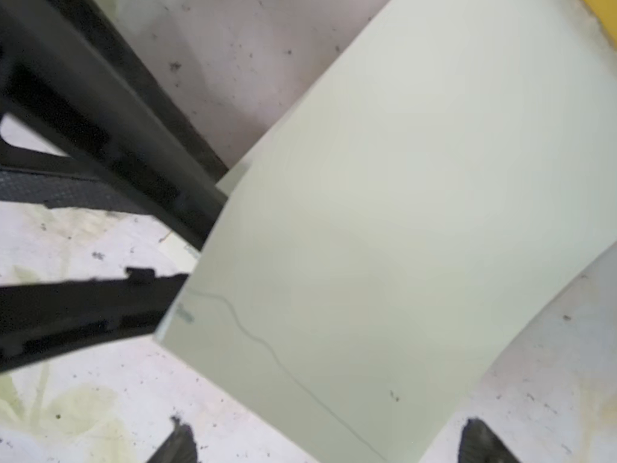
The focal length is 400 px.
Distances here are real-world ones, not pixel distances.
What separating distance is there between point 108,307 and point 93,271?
7.9cm

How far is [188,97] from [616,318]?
15.4 cm

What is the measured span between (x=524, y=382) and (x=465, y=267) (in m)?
0.05

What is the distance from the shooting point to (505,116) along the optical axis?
116mm

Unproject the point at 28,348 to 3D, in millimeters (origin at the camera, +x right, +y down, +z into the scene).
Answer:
(-46, 18, 70)

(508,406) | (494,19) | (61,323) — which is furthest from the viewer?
(508,406)

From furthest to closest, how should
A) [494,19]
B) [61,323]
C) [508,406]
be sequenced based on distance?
[508,406] > [494,19] > [61,323]

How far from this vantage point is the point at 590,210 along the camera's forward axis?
0.400ft

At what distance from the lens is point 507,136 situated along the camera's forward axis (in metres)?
0.12

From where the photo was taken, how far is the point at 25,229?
5.68 inches

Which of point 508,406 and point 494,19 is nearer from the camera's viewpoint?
point 494,19

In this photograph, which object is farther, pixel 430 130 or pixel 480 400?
pixel 480 400

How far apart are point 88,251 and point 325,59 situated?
3.97 inches

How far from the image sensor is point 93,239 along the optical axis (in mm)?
143

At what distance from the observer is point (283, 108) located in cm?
12.7

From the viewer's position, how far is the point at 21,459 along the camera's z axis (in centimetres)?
16.4

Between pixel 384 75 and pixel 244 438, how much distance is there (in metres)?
0.13

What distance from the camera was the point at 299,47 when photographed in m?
0.12

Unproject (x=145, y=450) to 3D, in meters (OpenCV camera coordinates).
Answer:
(-0.061, 0.076, 0.158)

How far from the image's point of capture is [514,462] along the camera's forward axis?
79 mm

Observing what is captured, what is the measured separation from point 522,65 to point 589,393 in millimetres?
104

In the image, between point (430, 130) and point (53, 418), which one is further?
point (53, 418)

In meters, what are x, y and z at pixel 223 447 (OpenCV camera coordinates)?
(-0.031, 0.074, 0.154)
